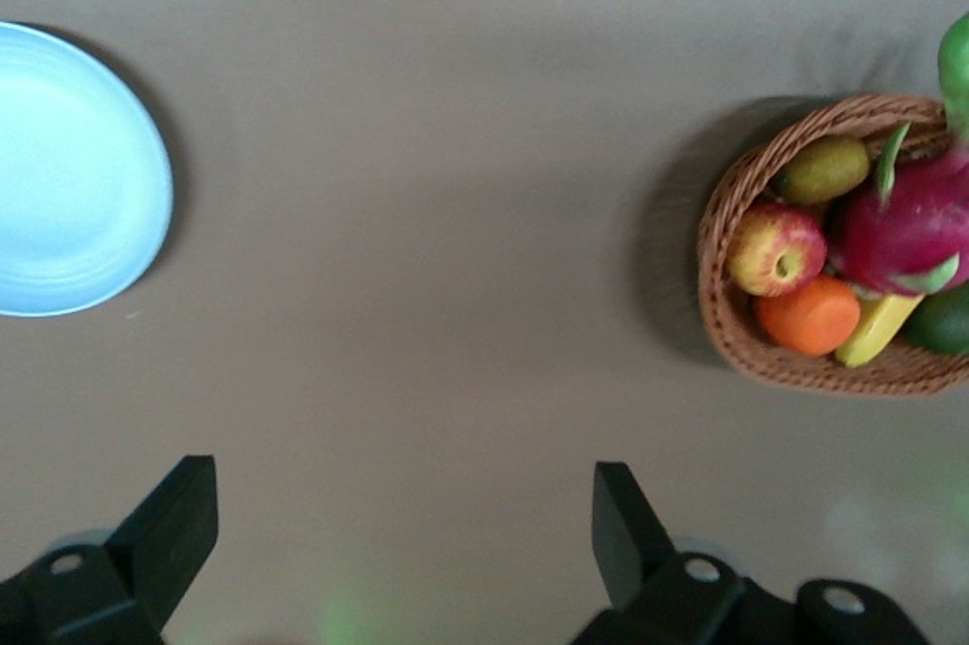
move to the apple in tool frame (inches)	right by 10, up by 1, forward by 12
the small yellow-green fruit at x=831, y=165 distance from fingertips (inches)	17
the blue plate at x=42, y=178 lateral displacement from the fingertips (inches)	left by 11
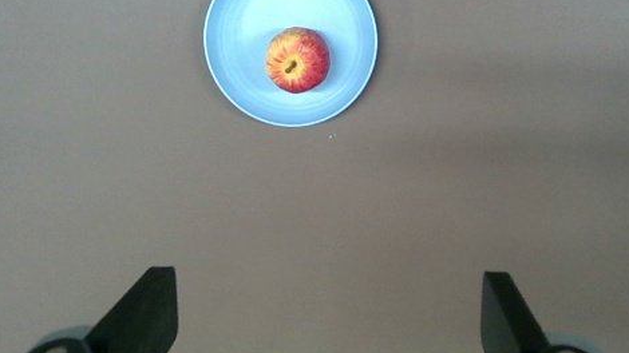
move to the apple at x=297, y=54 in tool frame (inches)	left by 2, up by 3, forward by 16
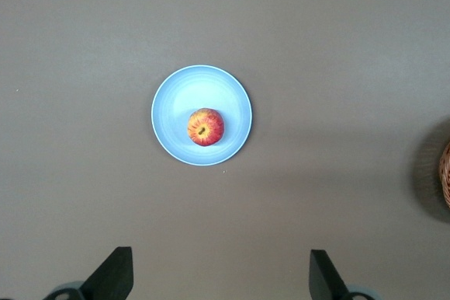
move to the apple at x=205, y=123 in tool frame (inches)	left by 2, up by 3, forward by 16
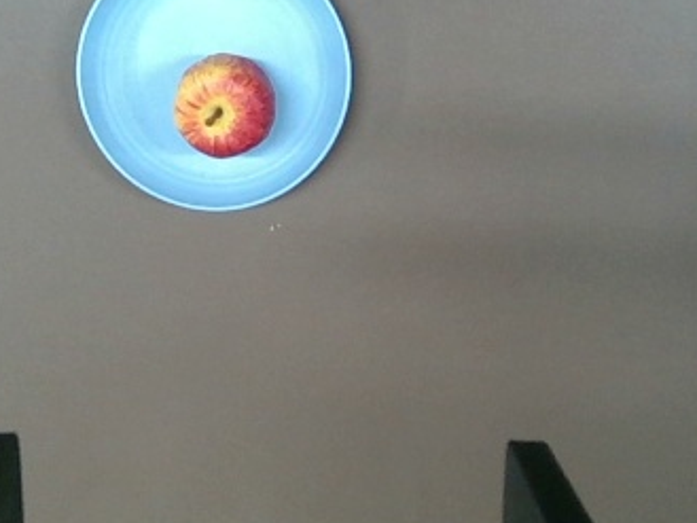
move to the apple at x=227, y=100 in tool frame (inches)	left by 2, up by 3, forward by 16
